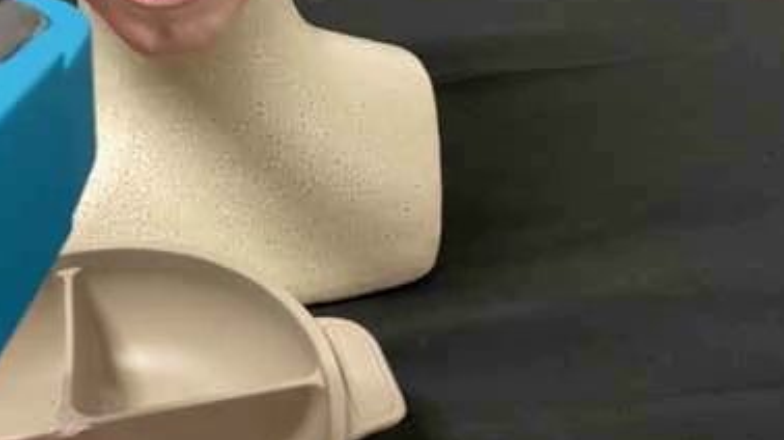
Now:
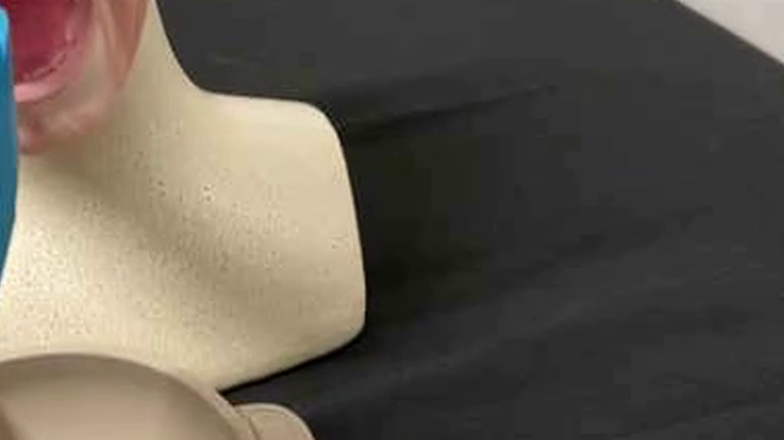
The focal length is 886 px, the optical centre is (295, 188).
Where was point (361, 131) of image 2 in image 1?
[454, 82]
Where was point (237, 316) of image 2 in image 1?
[317, 239]
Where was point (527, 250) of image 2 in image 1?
[603, 215]
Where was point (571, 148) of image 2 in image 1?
[658, 123]
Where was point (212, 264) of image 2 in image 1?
[299, 187]
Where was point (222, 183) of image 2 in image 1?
[318, 112]
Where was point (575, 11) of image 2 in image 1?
out of view
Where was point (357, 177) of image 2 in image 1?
[440, 126]
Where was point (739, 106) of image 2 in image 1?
out of view
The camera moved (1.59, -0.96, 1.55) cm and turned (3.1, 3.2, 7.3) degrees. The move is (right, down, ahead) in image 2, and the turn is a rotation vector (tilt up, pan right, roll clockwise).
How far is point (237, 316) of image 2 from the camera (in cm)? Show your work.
In image 1: (317, 239)
Lens distortion: small
With the camera's turn undone = (317, 239) rotated by (-3.1, -3.2, -7.3) degrees = (277, 287)
Parallax in x = 277 - 237 = 40 px
Pixels from centre = 277 - 295 = -18 px
Depth = (focal length * move right - pixels from centre * move ahead) / parallax = (886 * 1.59 - (-18) * 1.55) / 40 = (1408.74 - (-27.9)) / 40 = 1436.64 / 40 = 35.9 cm
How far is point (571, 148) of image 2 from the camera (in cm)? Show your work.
In image 1: (658, 123)
Lens distortion: small
With the camera's turn undone = (658, 123) rotated by (-3.1, -3.2, -7.3) degrees = (592, 130)
Parallax in x = 592 - 571 = 21 px
Pixels from centre = 592 - 295 = 297 px
Depth = (focal length * move right - pixels from centre * move ahead) / parallax = (886 * 1.59 - 297 * 1.55) / 21 = (1408.74 - 460.35) / 21 = 948.39 / 21 = 45.2 cm
